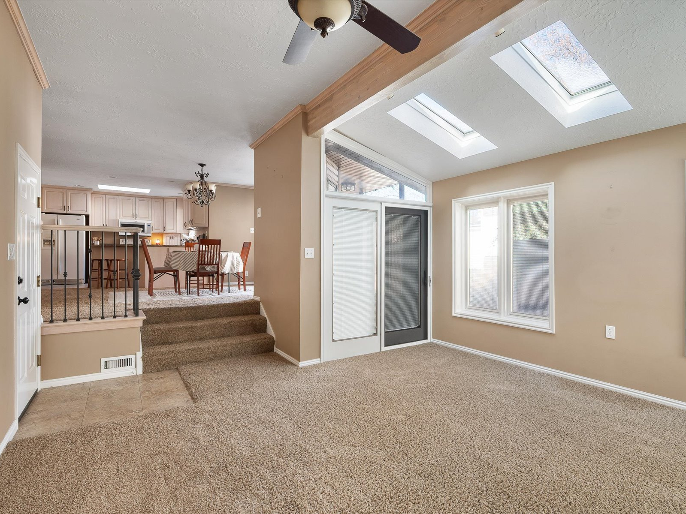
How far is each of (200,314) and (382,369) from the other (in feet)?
7.71

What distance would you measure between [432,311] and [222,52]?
383cm

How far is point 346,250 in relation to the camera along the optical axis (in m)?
4.34

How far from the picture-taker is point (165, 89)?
345 cm

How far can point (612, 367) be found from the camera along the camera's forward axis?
3274mm

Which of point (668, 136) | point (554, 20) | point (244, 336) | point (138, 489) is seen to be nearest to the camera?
point (138, 489)

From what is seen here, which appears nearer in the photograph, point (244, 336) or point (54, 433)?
point (54, 433)

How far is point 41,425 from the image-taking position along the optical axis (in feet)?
8.48

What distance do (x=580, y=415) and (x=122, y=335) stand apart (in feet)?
13.3

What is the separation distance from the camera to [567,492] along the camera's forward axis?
183 centimetres

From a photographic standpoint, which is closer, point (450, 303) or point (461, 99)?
point (461, 99)

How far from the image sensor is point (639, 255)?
10.2 feet

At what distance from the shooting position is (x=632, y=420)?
8.73ft

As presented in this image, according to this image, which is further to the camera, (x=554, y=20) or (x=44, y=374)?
(x=44, y=374)

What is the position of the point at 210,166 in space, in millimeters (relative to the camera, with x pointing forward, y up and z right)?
(6395, 1561, -2270)

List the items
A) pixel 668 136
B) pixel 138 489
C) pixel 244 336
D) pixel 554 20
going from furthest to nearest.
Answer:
pixel 244 336, pixel 668 136, pixel 554 20, pixel 138 489

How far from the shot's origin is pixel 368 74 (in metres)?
2.98

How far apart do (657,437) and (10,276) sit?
14.2 feet

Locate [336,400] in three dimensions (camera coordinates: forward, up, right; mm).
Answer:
(2999, -1161, -47)

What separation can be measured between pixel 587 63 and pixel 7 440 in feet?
15.6

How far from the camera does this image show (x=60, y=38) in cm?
267

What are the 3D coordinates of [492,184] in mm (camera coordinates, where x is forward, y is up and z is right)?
(4289, 838, 1738)

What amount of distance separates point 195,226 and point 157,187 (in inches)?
45.7
